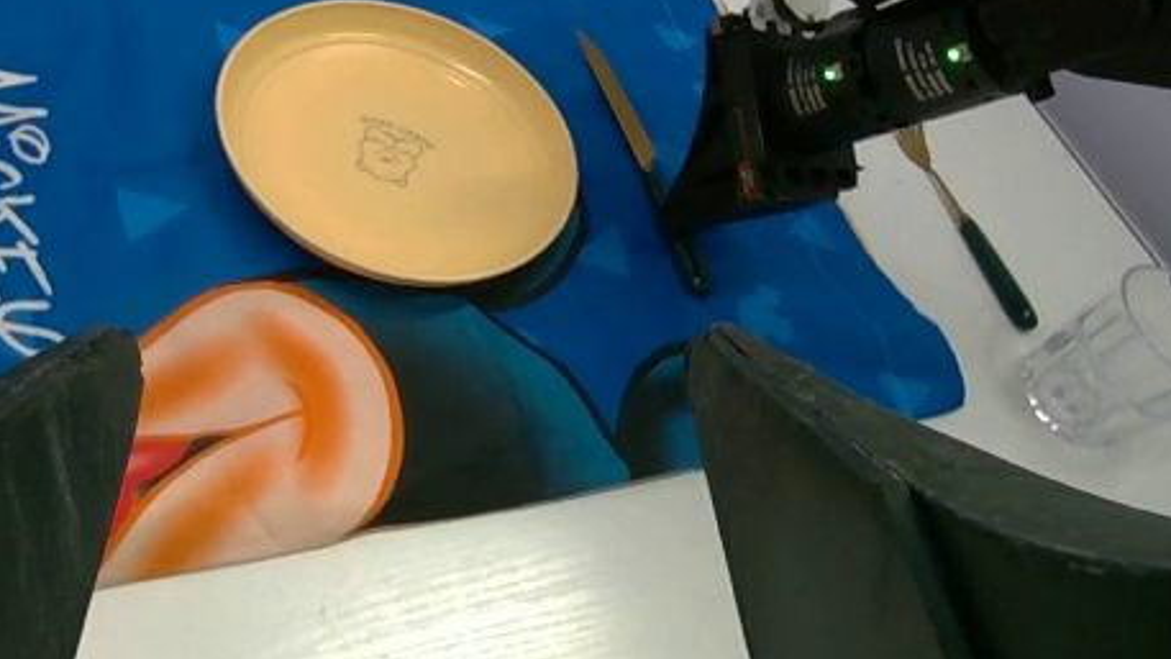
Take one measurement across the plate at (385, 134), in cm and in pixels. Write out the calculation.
Real span ~ 19.9 cm
Edges: (227, 59), (561, 226)
Span in pixels = sqrt((561 - 227)**2 + (226 - 59)**2) = 373 px
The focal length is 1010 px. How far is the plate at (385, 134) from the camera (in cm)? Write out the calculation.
Distance from the camera = focal length * real span / span in pixels = 1010 * 19.9 / 373 = 53.9 cm
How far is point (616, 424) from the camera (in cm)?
49.7
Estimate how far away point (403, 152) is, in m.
0.556
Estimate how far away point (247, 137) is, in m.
0.520
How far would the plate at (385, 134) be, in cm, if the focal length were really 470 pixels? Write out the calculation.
Distance from the camera = focal length * real span / span in pixels = 470 * 19.9 / 373 = 25.1 cm
